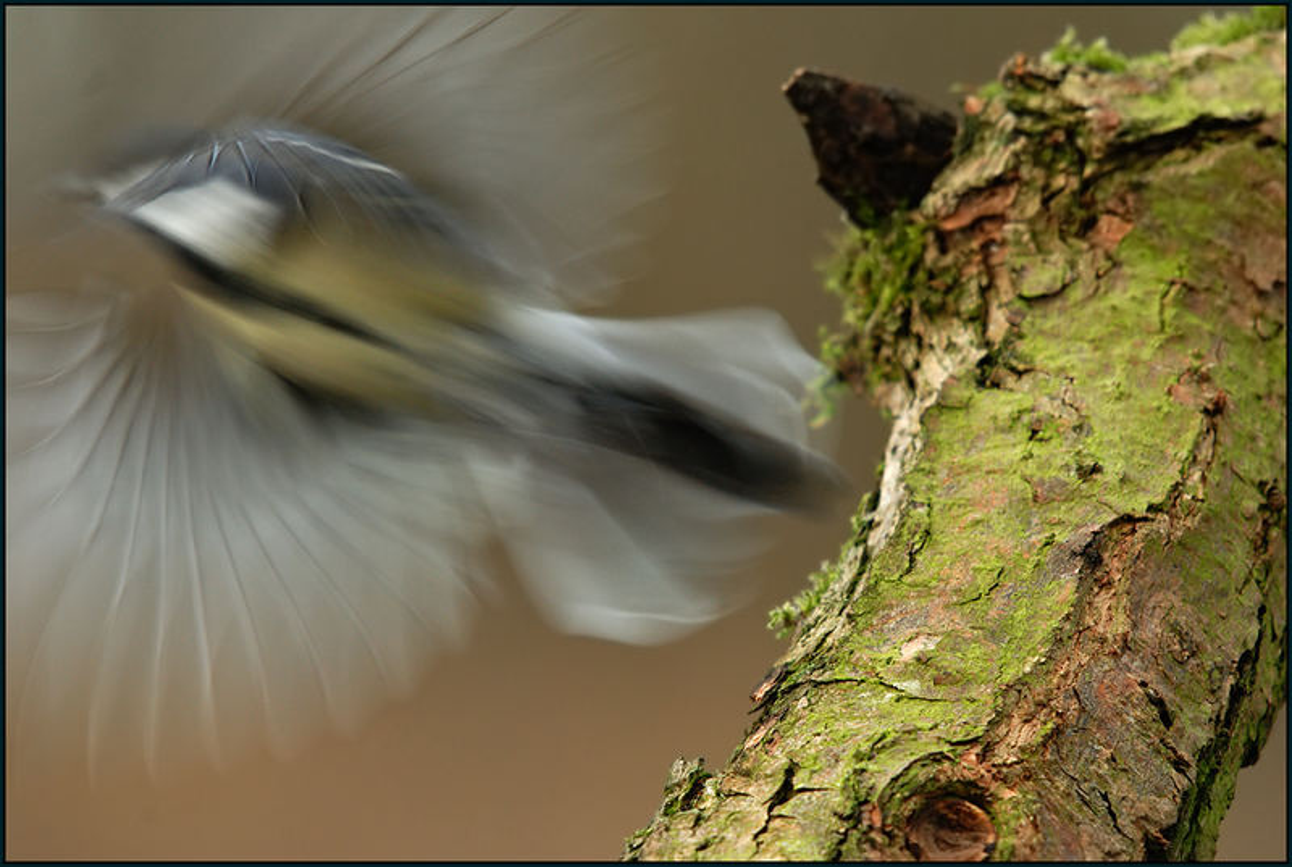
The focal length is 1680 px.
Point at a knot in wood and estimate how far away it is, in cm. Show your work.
Position in the image: (952, 832)
Opposite edges: (906, 830), (995, 832)
Size in pixels = √((995 - 906)² + (832 - 830)²) = 89 px
Physical size ≈ 1.5 cm
Depth = focal length · physical size / size in pixels = 1680 · 1.5 / 89 = 28.3 cm
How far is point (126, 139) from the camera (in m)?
0.393
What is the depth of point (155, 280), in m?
0.391
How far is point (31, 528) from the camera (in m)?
0.400
